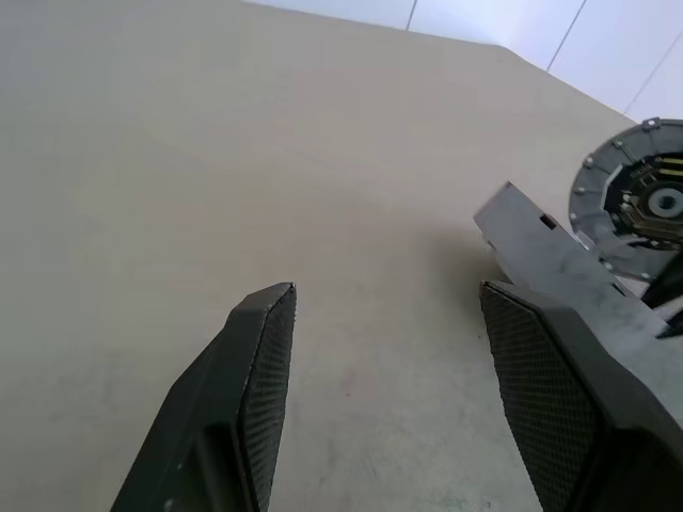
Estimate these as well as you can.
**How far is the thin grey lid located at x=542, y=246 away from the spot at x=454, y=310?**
0.051 metres

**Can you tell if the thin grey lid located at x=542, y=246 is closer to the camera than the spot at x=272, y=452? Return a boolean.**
False

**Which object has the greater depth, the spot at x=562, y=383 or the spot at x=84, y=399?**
The spot at x=84, y=399

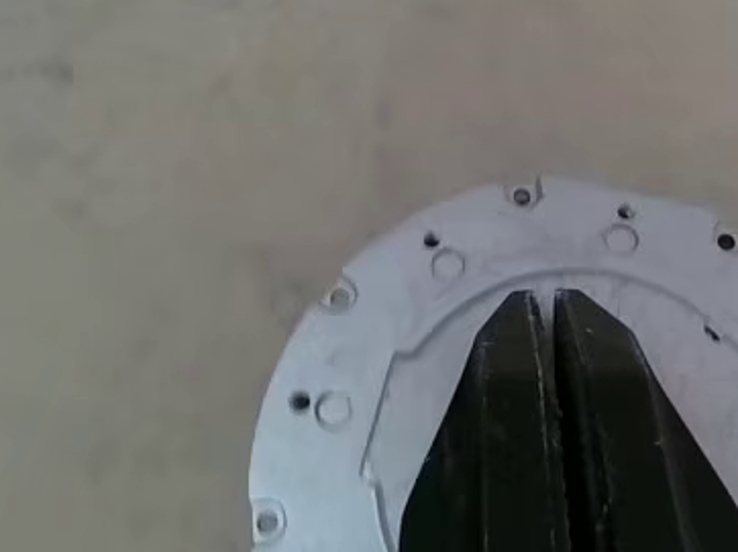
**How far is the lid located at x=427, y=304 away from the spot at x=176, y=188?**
0.067 metres

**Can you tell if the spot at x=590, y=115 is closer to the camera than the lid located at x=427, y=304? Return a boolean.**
False

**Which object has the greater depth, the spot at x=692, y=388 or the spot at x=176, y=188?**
The spot at x=176, y=188

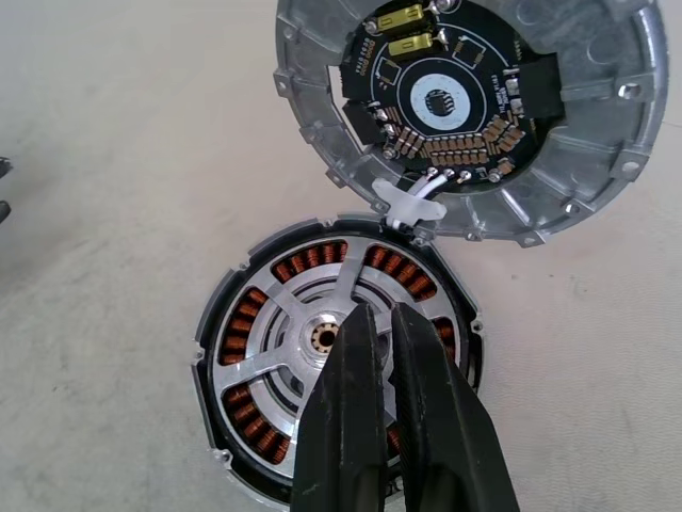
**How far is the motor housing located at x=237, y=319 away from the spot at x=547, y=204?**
0.080 metres

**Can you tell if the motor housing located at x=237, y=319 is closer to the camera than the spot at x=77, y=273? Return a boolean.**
True

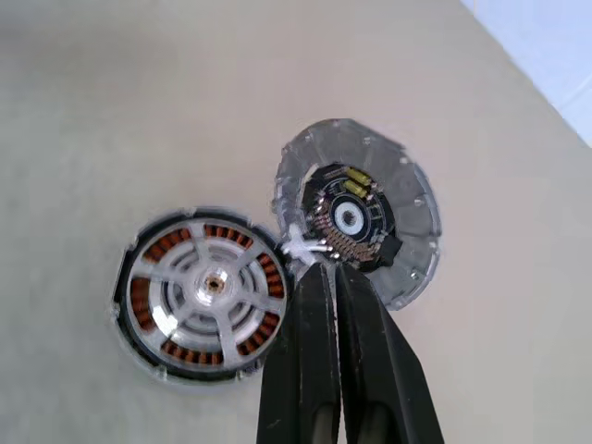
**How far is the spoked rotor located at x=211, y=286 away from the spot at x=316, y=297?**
0.094 metres

